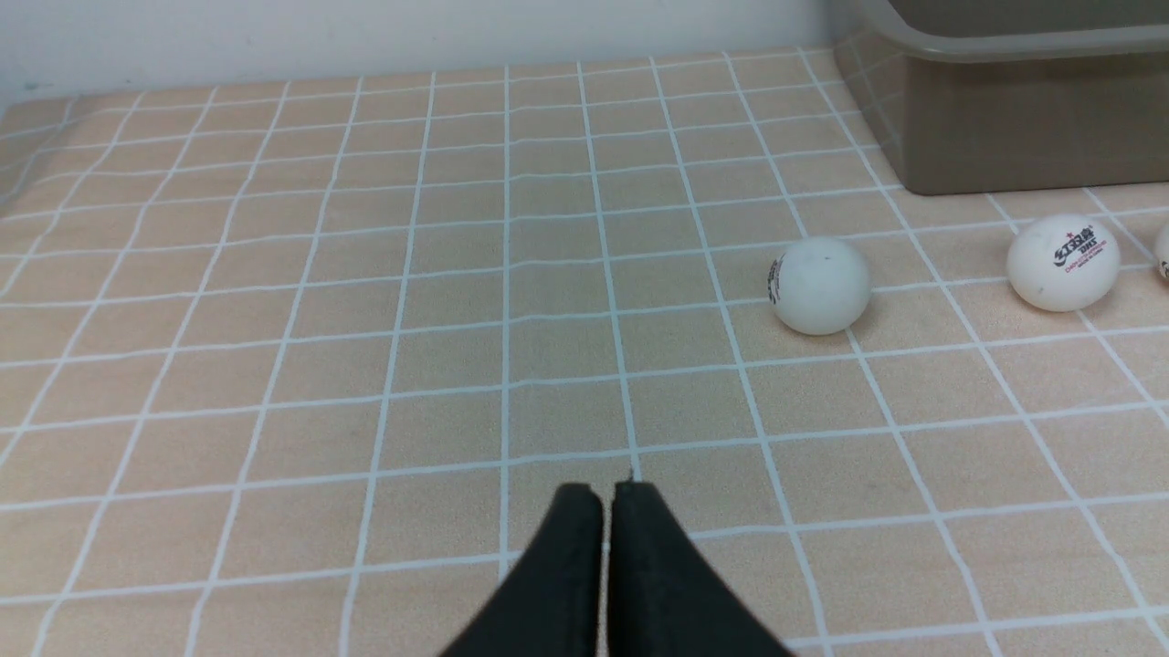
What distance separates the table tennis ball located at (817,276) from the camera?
The distance from the camera to the table tennis ball located at (817,276) comes out to 32.0 cm.
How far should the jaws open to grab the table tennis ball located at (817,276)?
The table tennis ball located at (817,276) has a width of 3.9 cm.
